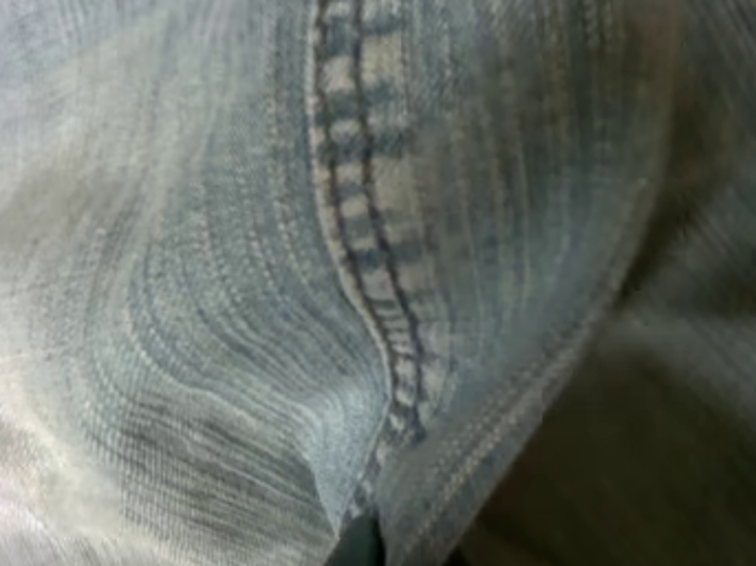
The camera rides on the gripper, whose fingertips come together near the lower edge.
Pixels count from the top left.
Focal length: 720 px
Say the depth of the denim at x=71, y=278.
(1) 7.3 centimetres (2) 3.6 centimetres (3) 14.8 centimetres
Answer: (3) 14.8 centimetres
Determine the lateral and vertical displacement of the end effector required to align it with the denim at x=71, y=278 in the tool frame.
(1) left: 6.7 centimetres, up: 1.3 centimetres (2) right: 6.7 centimetres, up: 1.3 centimetres
Answer: (1) left: 6.7 centimetres, up: 1.3 centimetres
